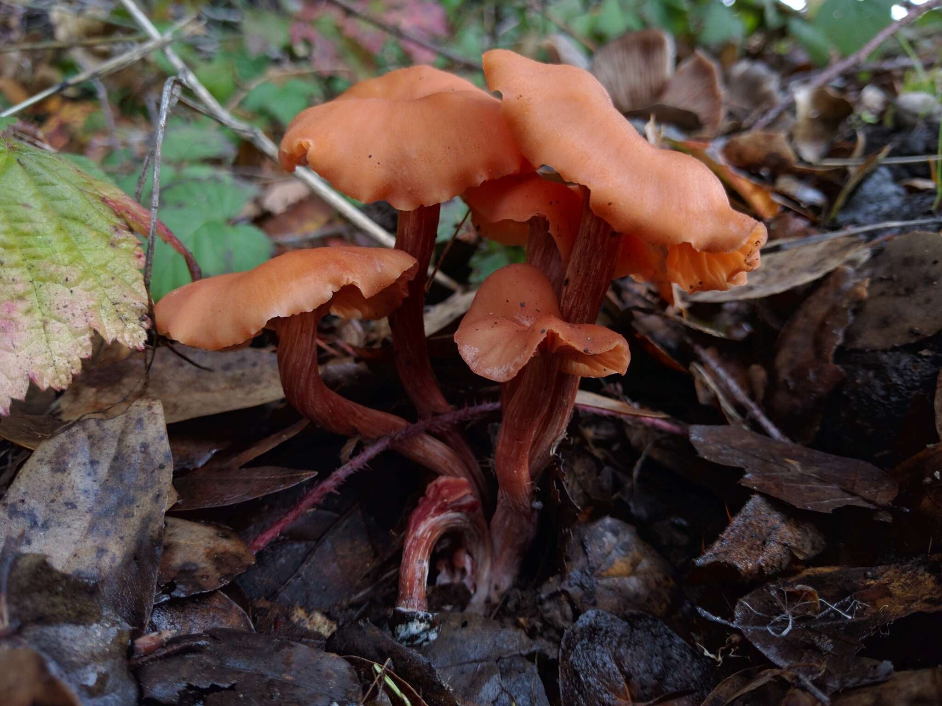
Q1. I need the actual distance from the cluster of mushrooms @ (x=509, y=309) to the orange mushroom cap @ (x=611, y=156), not the on-screen one.
A1. Around 29 mm.

Q2. closer to camera: the orange mushroom cap @ (x=611, y=156) or the curved stem @ (x=415, y=333)?
A2. The orange mushroom cap.

Q3. Estimate the distance between the camera and the cluster of mushrooms.
A3. Around 108 mm.

Q4. Estimate the distance between the camera and pixel (x=939, y=326).
A4. Around 120 mm.

Q5. How far does pixel (x=441, y=113) lie from the point of view of this shot?
A5. Around 106 mm.

